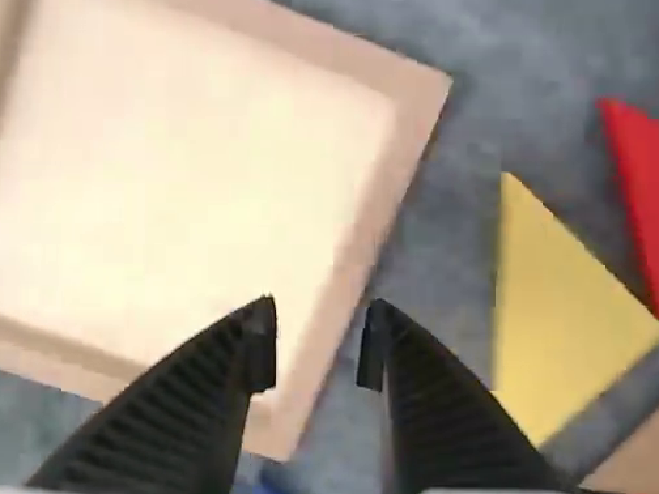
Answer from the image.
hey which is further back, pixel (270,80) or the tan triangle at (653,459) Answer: the tan triangle at (653,459)
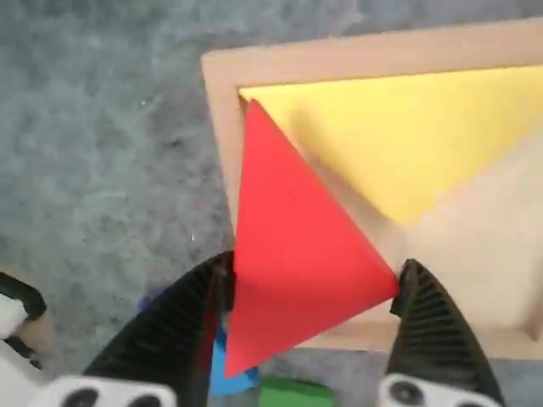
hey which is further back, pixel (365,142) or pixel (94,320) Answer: pixel (94,320)
